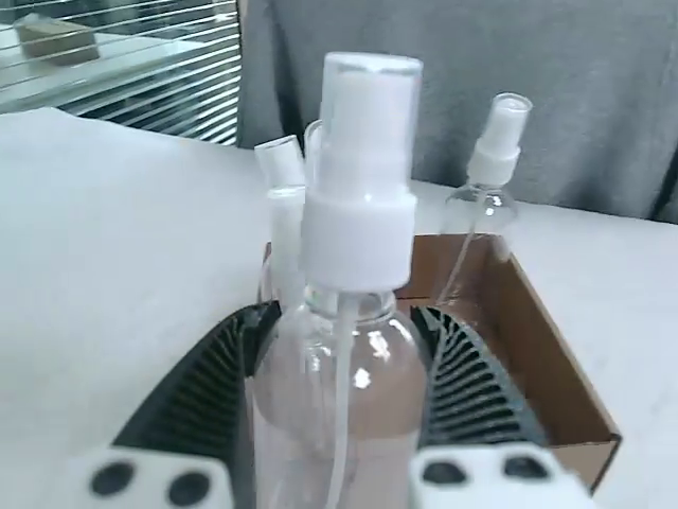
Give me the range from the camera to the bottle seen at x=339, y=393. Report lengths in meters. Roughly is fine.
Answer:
0.11 meters.
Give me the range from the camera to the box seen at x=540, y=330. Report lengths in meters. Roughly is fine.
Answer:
0.27 meters.
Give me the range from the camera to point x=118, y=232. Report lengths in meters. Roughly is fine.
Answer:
0.44 meters.
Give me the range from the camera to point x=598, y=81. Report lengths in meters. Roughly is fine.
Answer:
0.39 meters.
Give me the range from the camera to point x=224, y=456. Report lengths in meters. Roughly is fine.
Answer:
0.09 meters.
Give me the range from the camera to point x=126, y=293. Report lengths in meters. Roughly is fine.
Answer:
0.37 meters.
